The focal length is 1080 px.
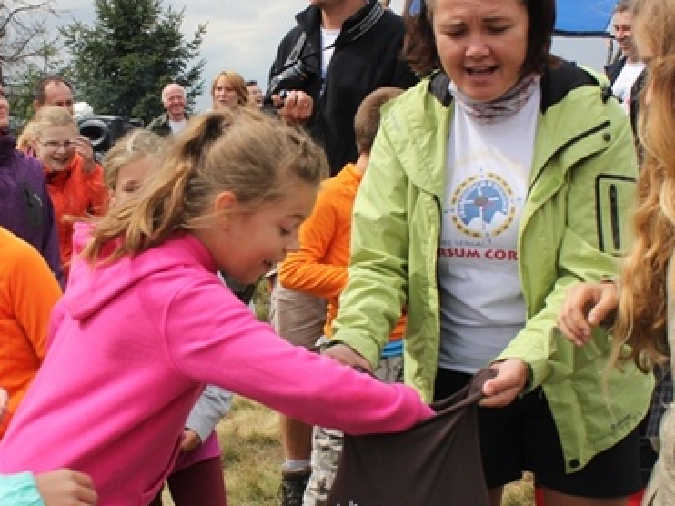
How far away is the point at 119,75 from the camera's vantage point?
22.6 m

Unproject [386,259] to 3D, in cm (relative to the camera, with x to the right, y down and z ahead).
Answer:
(12, 2, 265)

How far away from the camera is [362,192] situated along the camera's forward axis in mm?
2756

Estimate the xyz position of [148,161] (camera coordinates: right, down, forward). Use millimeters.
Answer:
(-578, -281, 3251)

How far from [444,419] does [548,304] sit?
0.40 meters

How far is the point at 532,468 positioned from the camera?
265 centimetres

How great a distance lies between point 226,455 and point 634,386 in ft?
12.2

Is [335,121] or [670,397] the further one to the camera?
[335,121]

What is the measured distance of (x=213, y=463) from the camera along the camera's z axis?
3399mm

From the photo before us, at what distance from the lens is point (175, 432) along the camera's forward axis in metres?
2.29

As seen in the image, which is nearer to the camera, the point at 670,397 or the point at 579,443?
the point at 579,443

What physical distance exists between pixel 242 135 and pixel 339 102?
8.40ft

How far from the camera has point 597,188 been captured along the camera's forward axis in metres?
2.50

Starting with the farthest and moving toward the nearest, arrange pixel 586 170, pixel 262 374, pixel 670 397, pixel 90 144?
pixel 90 144 > pixel 670 397 > pixel 586 170 > pixel 262 374

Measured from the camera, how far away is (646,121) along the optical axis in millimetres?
2159

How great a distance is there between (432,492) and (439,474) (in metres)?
0.04

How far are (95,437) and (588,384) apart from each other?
3.78ft

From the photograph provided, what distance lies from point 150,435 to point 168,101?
792cm

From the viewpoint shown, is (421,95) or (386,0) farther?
(386,0)

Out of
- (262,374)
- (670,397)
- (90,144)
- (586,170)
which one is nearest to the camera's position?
(262,374)

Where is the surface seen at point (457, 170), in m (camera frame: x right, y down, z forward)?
(0.29, -0.20, 2.64)

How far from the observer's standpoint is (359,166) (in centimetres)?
430

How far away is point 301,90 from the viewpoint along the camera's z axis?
4934 mm
